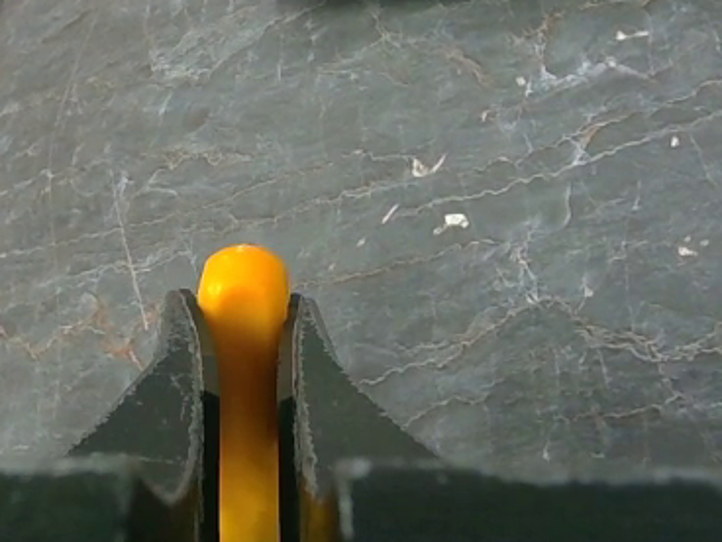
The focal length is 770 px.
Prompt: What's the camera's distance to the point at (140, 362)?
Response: 27.6cm

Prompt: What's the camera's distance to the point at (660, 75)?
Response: 22.7cm

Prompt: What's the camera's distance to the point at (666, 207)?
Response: 21.0cm

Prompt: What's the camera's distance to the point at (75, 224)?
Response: 33.2cm

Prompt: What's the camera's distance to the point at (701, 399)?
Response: 18.7cm

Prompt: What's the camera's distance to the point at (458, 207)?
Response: 24.0cm

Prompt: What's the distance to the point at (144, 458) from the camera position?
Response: 8.1cm

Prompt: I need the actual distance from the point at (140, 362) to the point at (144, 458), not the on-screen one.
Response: 20.4cm

